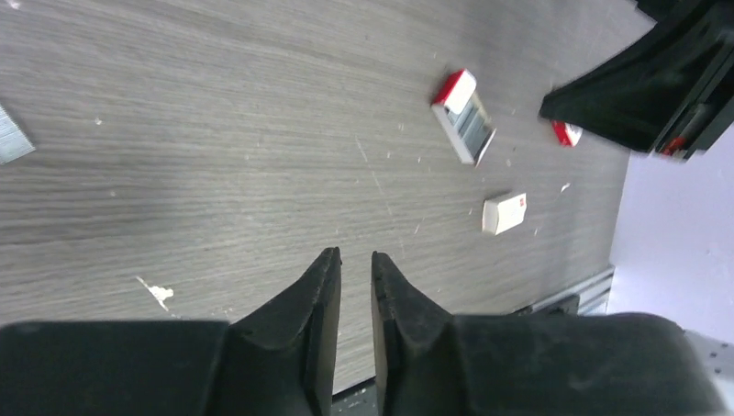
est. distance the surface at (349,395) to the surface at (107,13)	0.279 meters
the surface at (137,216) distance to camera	0.176 meters
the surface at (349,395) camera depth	0.301 meters
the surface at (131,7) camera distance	0.159 meters
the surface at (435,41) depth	0.292 meters
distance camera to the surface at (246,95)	0.200 meters
